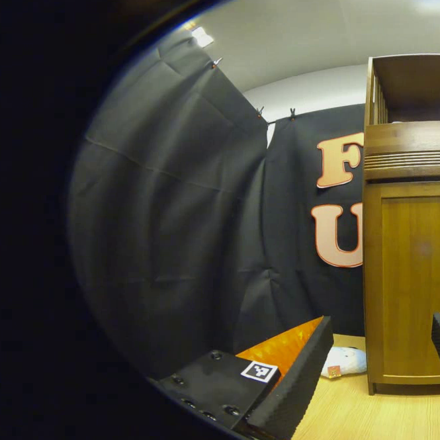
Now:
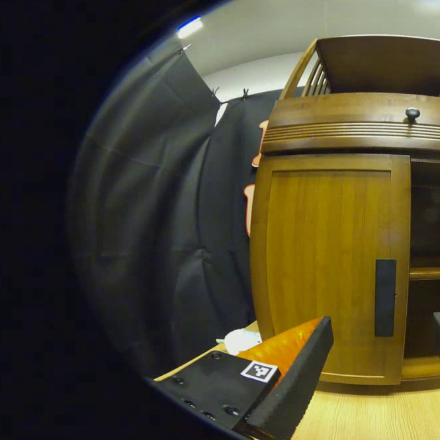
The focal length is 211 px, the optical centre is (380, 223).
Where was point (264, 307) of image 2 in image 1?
[376, 324]
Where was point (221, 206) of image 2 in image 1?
[287, 226]
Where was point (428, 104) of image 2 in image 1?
out of view
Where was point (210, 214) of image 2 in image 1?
[274, 234]
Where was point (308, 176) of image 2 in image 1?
[418, 202]
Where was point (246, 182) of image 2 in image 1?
[312, 203]
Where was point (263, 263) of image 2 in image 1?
[377, 284]
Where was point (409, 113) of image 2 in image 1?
out of view
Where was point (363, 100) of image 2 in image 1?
out of view
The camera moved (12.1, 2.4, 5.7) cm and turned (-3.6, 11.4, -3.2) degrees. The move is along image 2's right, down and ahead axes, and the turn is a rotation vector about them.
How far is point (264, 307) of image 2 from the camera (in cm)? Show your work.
In image 1: (376, 324)
Lens distortion: too large to triangulate
Estimated depth ≈ 32.6 cm
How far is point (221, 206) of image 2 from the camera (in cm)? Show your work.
In image 1: (287, 226)
Lens distortion: too large to triangulate
Estimated depth ≈ 82.4 cm
